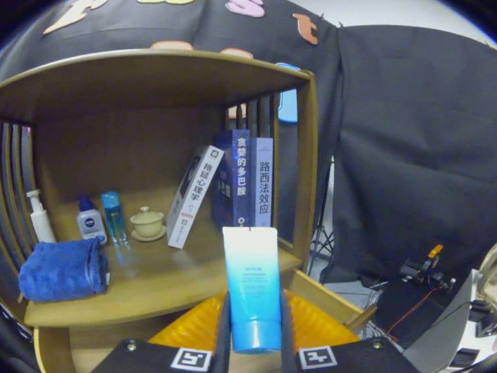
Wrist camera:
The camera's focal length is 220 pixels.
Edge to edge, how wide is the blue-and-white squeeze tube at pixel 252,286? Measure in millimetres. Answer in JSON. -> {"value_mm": 34}
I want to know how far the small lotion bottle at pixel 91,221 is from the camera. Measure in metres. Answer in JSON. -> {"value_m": 0.388}
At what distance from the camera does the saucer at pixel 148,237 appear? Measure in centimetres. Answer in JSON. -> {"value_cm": 44.9}
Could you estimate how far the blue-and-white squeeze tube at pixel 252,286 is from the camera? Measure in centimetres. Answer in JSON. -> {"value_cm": 13.1}
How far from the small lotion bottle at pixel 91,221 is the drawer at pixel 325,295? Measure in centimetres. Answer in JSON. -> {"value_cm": 51.5}
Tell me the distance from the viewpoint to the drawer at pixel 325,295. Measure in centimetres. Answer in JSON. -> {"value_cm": 32.8}
